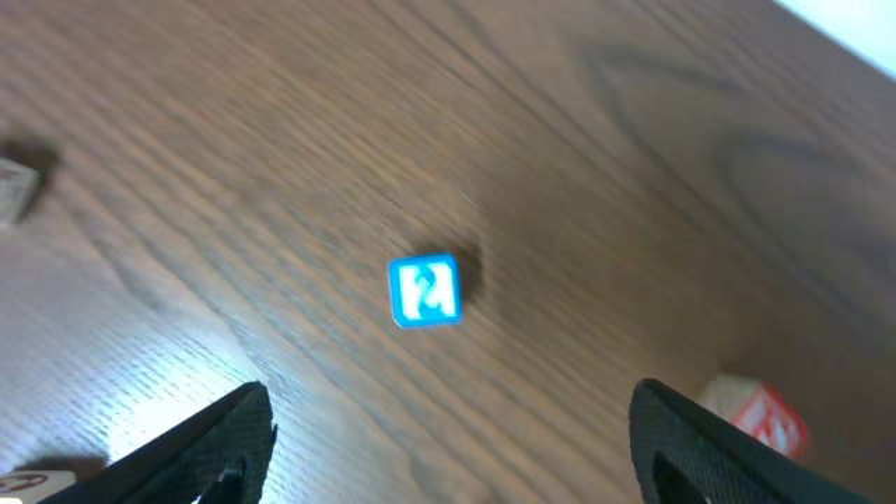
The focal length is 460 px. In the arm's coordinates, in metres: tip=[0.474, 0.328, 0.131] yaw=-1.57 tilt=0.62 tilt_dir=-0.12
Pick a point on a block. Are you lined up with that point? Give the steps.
Block: at (424, 275)
Where the gripper would land if lowered straight down: (421, 369)
Gap right in the picture ≈ 0.000 m
Gap up in the picture ≈ 0.044 m
Picture right, in the arm's axes = (cos(yaw), sin(yaw)) = (cos(-1.57), sin(-1.57)) = (0.001, -1.000)
Picture up, in the arm's axes = (-sin(yaw), cos(yaw)) = (1.000, 0.001)
Move = gap right * picture right + gap up * picture up = 0.000 * (0.001, -1.000) + 0.044 * (1.000, 0.001) = (0.044, 0.000) m
Target = tip + move = (0.474, 0.328) + (0.044, 0.000) = (0.518, 0.328) m
Length of the move = sqrt(0.044^2 + 0.000^2) = 0.044 m
Lined up (within 0.02 m)? 0.044 >= 0.02, so no
